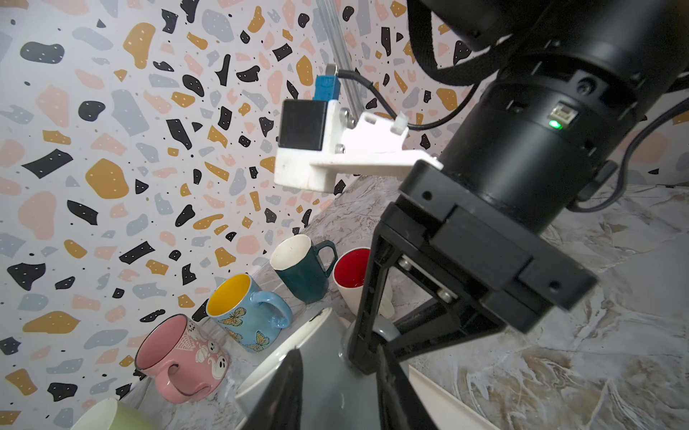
To keep the pink mug @ column 180, row 357 in view, which half of the photo should you cover, the right or left?
Answer:
right
Which way does the pink mug @ column 180, row 357 travel if it's shoved outward, away from the photo's middle, left or right?
Answer:
left
